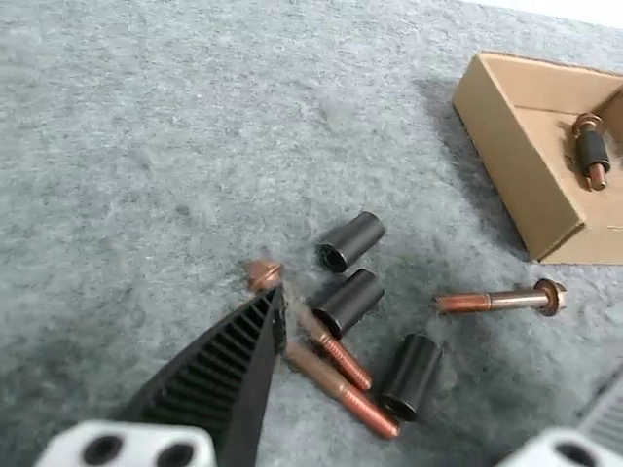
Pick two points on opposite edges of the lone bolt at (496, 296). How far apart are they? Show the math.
True size ~ 6.2 cm
Edge pixels: (439, 295), (564, 298)
Apparent size = sqrt((564 - 439)**2 + (298 - 295)**2) = 125 px
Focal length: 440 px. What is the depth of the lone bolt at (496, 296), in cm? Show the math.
Depth = focal length * true size / apparent size = 440 * 6.2 / 125 = 21.8 cm
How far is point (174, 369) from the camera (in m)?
0.095
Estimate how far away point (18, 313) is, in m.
0.169
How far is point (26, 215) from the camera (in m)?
0.193
